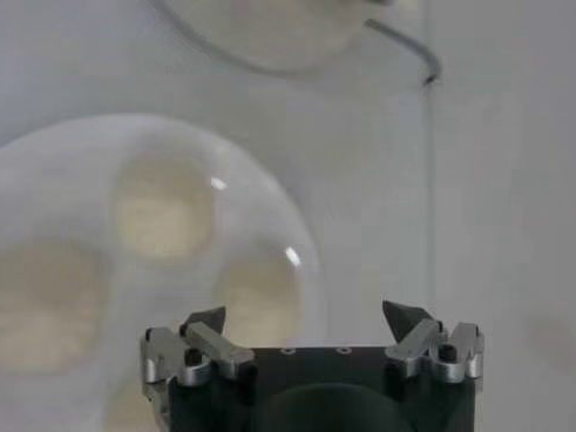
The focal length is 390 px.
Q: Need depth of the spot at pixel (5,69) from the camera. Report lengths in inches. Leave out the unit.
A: 11.3
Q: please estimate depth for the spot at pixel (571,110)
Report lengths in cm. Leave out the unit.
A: 45.3
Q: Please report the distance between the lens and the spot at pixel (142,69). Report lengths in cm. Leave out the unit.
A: 36.0
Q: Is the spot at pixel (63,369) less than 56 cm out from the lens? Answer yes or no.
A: yes
